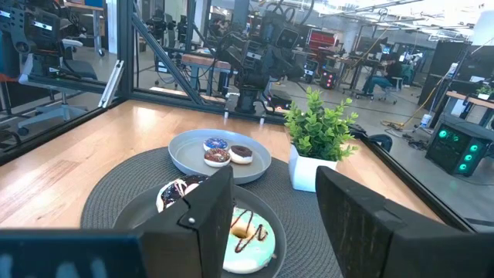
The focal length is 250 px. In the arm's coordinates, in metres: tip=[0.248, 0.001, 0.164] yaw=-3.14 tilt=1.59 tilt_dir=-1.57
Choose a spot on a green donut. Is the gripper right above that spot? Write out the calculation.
Green donut: pixel (248, 231)
Spot straight below the gripper: below the image
Error right in the image ≈ 0.016 m
Error up in the image ≈ 0.134 m
Image right, in the arm's axes = (cos(yaw), sin(yaw)) = (cos(-3.14), sin(-3.14)) = (-1.000, -0.002)
Image up, in the arm's axes = (-sin(yaw), cos(yaw)) = (0.002, -1.000)
Move = error right · image right + error up · image up = 0.016 · (-1.000, -0.002) + 0.134 · (0.002, -1.000) = (-0.016, -0.134) m
New position = tip + move = (0.248, 0.001) + (-0.016, -0.134) = (0.232, -0.133) m
Distance to move = √((-0.016)² + (-0.134)²) = 0.135 m
Lined up (within 0.02 m)? 0.135 ≥ 0.02, so no
